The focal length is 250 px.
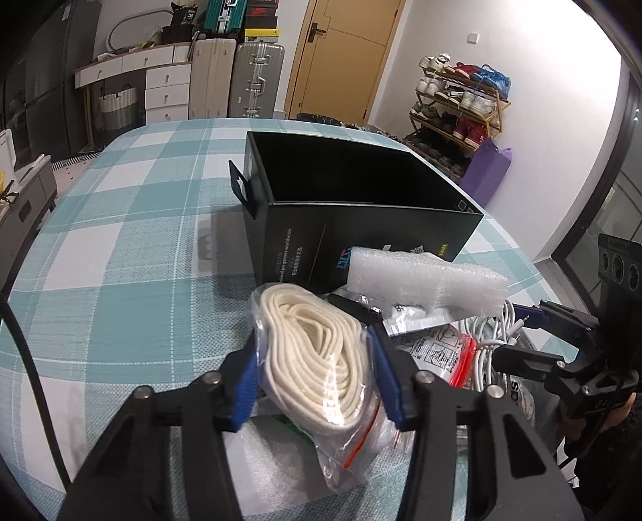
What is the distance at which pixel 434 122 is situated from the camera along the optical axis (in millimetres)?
1336

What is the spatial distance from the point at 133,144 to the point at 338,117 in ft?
7.860

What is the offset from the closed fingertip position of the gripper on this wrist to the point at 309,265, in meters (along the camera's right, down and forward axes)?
(-0.006, -0.036, 0.012)

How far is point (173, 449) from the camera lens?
0.078m

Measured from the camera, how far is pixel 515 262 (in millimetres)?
291

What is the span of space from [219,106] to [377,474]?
1962mm

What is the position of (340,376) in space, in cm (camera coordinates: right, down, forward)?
(0.8, 4.6, 9.6)

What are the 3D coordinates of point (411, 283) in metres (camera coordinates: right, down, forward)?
(0.046, 0.009, 0.118)

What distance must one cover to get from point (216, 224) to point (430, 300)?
17.4cm

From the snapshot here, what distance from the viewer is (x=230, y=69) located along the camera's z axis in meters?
1.201

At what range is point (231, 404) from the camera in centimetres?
6.4

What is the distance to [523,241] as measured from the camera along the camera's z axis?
1.110 meters

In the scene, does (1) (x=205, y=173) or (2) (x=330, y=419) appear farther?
(1) (x=205, y=173)

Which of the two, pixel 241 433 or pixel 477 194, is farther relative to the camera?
pixel 477 194

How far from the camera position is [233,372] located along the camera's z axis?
0.079 meters

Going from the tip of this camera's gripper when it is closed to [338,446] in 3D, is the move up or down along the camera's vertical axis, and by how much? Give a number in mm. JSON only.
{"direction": "down", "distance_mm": 39}

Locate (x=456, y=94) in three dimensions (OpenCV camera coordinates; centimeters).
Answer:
(84.7, -107.2, 107.3)

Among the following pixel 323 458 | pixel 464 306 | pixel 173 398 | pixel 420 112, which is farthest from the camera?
pixel 420 112

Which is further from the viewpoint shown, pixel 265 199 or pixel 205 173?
pixel 205 173

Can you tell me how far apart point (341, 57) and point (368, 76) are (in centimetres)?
36.7

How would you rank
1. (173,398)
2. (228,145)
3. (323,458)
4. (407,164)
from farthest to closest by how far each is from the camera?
(228,145), (407,164), (323,458), (173,398)

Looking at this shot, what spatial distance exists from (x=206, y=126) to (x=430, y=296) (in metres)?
0.484

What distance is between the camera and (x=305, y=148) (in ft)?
0.660

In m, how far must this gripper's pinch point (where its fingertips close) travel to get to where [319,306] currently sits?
0.015

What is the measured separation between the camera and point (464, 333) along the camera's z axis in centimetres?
13.0

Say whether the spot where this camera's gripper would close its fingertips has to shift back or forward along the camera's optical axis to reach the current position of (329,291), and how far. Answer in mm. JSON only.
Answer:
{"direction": "forward", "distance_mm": 40}

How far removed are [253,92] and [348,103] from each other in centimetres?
114.1
